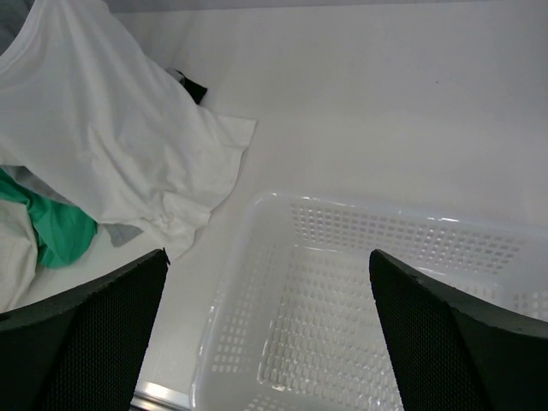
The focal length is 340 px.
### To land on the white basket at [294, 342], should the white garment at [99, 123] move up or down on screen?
Down.

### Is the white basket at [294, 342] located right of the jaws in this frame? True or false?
True.

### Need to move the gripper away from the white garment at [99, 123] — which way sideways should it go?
Right.

